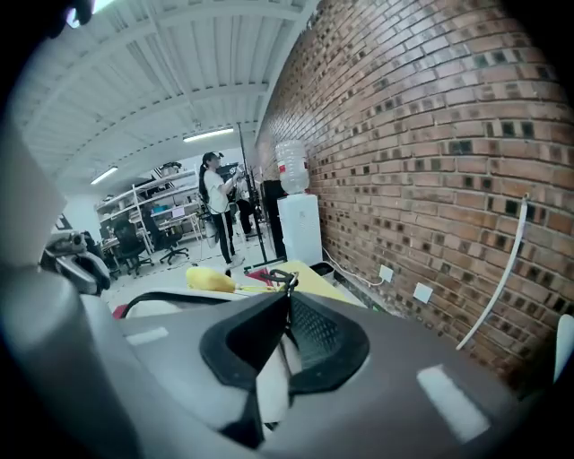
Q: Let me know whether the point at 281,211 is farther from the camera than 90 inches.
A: No.
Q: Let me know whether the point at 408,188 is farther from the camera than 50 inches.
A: No.
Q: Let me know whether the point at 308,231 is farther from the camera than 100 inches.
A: No.
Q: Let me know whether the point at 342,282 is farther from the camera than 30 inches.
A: Yes.
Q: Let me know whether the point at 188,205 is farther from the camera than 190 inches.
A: No.
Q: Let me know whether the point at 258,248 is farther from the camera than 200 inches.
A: No.
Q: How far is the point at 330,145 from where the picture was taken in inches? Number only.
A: 35.6
